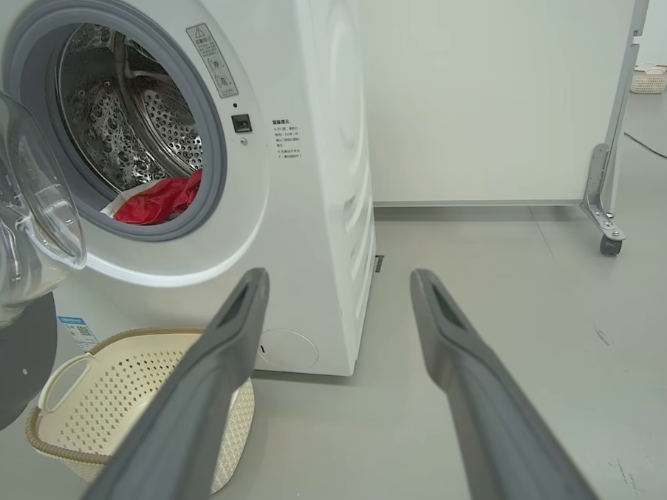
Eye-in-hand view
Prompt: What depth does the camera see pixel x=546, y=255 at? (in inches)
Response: Roughly 37.1 in from the viewpoint.

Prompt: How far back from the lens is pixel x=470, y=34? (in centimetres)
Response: Roughly 85.5 cm from the viewpoint.

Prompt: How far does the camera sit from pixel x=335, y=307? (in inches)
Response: Pixel x=335, y=307 sits about 21.7 in away.

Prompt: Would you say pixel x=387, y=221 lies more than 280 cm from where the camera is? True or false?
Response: false

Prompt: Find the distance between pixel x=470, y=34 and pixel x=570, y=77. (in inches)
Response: Roughly 10.0 in in a straight line.

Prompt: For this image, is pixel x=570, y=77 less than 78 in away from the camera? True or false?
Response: true

